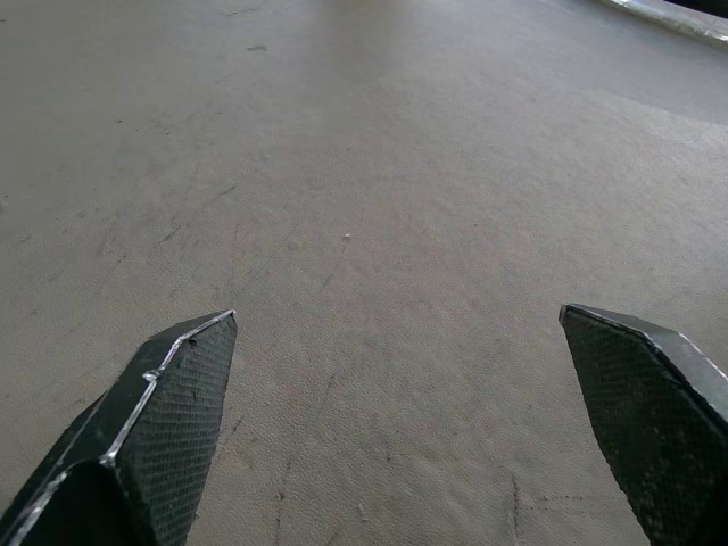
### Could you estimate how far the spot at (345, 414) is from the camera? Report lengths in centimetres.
About 11.8 cm.

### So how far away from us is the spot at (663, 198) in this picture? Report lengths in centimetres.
About 17.8 cm.

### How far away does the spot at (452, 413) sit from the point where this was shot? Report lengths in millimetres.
About 120 mm.

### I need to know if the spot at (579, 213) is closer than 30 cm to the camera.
Yes.

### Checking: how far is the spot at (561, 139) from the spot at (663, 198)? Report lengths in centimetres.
About 5.0 cm.

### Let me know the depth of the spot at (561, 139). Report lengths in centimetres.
About 20.2 cm.

